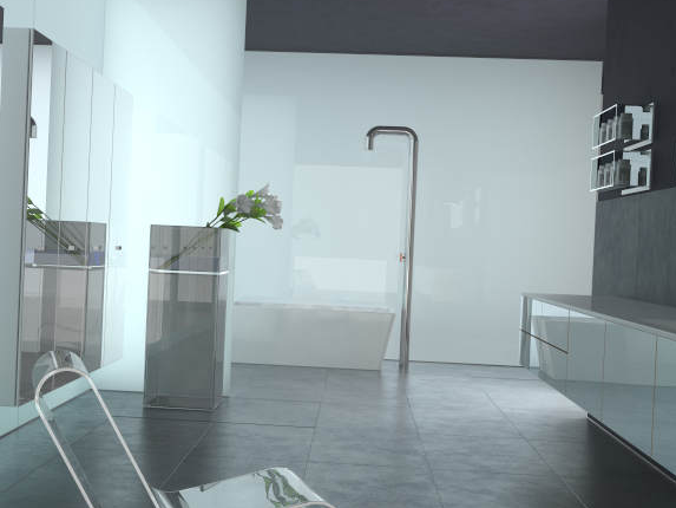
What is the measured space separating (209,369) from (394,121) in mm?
5535

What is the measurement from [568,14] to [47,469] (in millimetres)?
7073

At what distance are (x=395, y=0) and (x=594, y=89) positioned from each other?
3779mm

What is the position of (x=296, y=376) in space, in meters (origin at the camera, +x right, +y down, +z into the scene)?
(-0.44, 1.28, 10.98)

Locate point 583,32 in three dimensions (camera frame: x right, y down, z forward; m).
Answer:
(2.62, -2.37, 11.43)

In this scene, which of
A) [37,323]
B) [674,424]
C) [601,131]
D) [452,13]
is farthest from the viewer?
[452,13]

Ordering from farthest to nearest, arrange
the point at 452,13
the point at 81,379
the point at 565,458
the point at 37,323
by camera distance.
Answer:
1. the point at 452,13
2. the point at 81,379
3. the point at 565,458
4. the point at 37,323

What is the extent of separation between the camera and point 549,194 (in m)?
13.0

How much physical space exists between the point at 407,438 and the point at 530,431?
1159 mm

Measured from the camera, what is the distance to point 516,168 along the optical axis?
42.6 ft

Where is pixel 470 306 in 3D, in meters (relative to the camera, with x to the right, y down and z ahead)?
(1.62, 0.65, 13.02)

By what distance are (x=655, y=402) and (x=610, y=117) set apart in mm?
4089

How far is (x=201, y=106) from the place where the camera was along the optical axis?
9.22 meters

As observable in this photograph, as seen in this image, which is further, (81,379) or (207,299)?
(81,379)

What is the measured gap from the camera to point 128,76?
9228 millimetres

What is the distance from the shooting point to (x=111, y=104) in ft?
26.2

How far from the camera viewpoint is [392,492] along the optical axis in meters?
5.97

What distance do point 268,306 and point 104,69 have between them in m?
3.76

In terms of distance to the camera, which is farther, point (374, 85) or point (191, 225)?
point (374, 85)

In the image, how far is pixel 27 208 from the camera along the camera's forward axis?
6.04 m

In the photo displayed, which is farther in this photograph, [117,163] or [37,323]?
[117,163]

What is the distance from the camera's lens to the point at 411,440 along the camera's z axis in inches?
301

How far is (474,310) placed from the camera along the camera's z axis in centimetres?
1301
